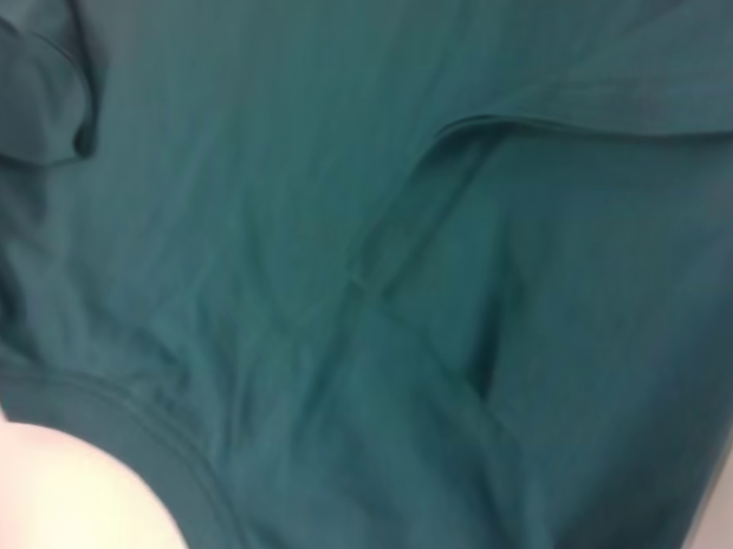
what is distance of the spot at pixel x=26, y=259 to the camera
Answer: 37.8 centimeters
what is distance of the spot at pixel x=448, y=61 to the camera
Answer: 26.6 centimeters
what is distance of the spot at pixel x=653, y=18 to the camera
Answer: 22.6 centimeters
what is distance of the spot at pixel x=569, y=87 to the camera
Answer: 23.5 centimeters
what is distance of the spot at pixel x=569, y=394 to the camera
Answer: 21.7 centimeters
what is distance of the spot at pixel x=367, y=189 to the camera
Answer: 27.4 centimeters
